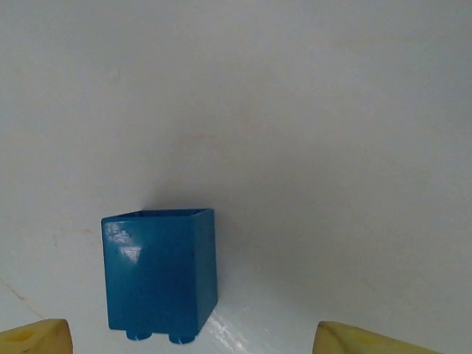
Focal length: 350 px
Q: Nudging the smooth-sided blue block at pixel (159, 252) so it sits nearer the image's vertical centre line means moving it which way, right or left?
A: Right.
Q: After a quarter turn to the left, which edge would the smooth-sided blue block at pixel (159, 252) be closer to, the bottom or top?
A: Bottom.
